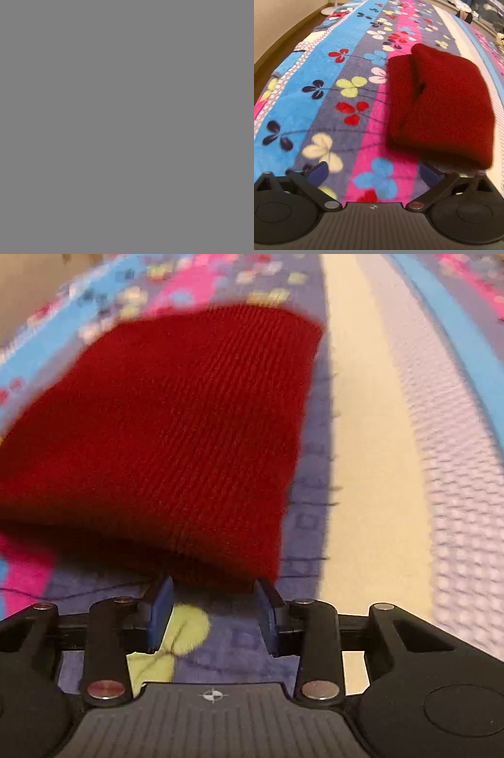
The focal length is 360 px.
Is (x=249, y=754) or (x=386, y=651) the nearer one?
(x=249, y=754)

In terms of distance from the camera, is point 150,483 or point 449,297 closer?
point 150,483

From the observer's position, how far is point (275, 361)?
28.1 centimetres

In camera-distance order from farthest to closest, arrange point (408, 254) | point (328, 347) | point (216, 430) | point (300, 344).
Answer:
point (408, 254) → point (328, 347) → point (300, 344) → point (216, 430)

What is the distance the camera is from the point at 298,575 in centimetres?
25.8

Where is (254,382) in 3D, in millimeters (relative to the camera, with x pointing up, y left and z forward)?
(91, -3, 260)

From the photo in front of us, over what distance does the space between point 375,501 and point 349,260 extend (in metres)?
0.743

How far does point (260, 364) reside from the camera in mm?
274

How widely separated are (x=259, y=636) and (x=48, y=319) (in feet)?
2.215

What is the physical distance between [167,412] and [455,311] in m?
0.658

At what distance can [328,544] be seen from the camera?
0.272 metres

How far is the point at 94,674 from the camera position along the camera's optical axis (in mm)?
59

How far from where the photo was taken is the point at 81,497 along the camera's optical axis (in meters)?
0.212

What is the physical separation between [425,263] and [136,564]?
1070 mm

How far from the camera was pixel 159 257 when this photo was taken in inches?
29.69

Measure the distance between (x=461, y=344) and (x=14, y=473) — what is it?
62.7cm

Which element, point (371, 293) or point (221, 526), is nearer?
point (221, 526)

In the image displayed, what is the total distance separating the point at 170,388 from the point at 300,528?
0.143 m

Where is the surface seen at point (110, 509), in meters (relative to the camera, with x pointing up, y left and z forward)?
(-0.002, 0.085, 0.209)

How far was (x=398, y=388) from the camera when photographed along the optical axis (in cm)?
39.4

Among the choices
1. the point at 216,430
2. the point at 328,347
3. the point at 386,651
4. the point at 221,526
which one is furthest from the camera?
the point at 328,347

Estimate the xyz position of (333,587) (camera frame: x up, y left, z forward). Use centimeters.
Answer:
(-5.8, -5.9, 25.2)

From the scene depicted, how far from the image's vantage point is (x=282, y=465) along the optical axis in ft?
0.804
